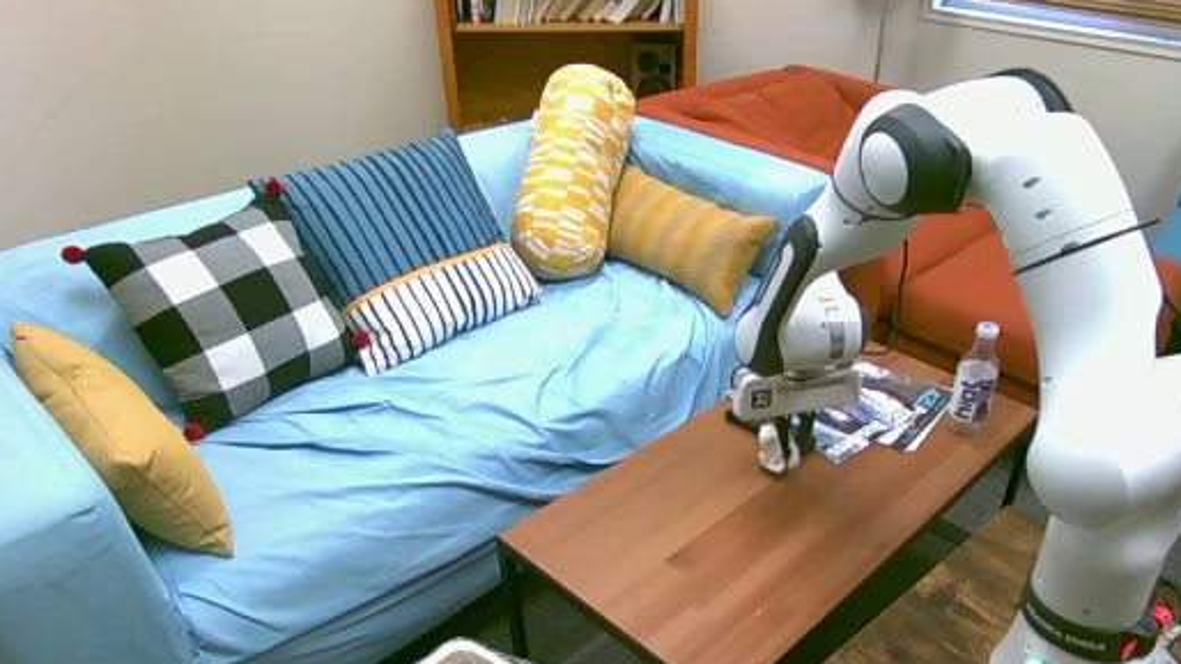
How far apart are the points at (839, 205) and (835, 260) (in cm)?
6.3
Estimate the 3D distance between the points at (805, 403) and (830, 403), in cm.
4.2
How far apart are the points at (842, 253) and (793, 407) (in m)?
0.376
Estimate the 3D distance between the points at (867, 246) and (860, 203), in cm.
5.5
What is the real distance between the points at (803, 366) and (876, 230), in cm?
23.4
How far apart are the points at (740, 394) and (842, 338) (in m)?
0.206
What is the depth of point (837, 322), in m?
1.198
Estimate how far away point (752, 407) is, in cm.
136.9
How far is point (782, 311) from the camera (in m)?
1.128
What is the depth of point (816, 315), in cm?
119.6
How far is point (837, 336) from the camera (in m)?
1.200
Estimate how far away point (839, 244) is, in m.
1.045
